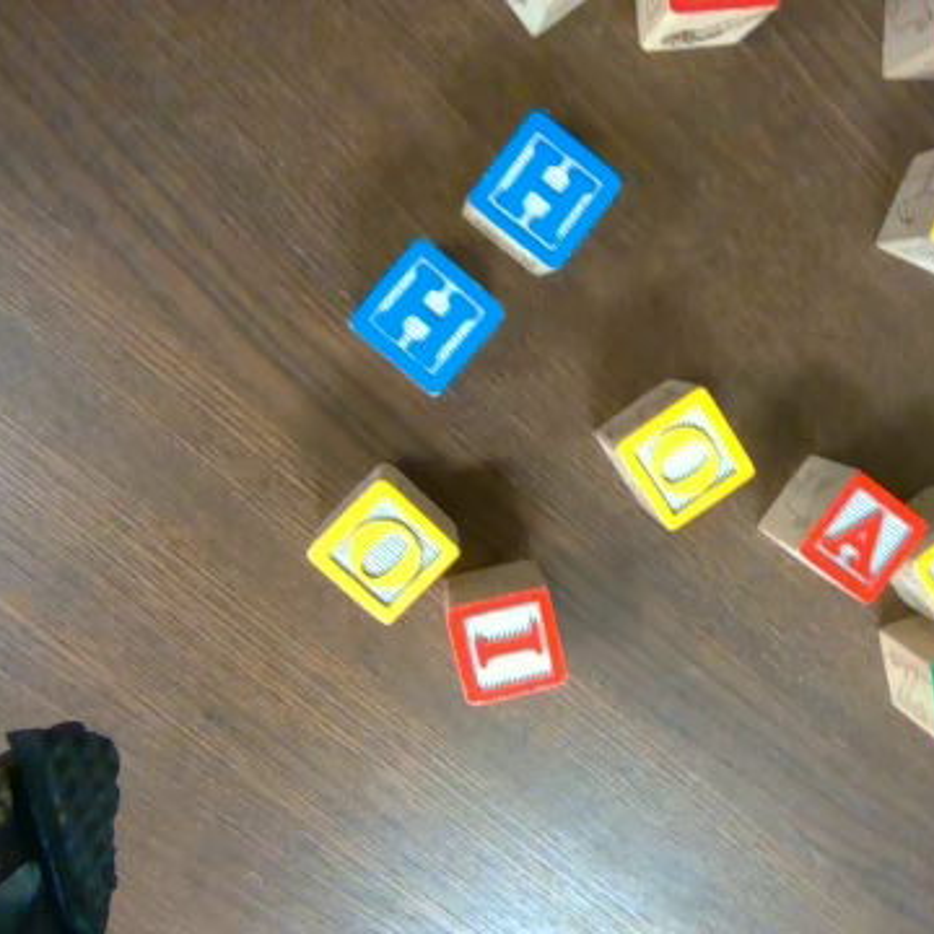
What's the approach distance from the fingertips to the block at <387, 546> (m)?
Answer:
0.126
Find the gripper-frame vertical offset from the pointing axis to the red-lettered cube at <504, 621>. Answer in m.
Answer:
down 0.071
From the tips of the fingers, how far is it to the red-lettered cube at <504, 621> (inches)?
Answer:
5.6
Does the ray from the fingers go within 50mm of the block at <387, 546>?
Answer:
No
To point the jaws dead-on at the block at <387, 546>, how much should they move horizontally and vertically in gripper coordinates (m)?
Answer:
left 0.038 / down 0.048
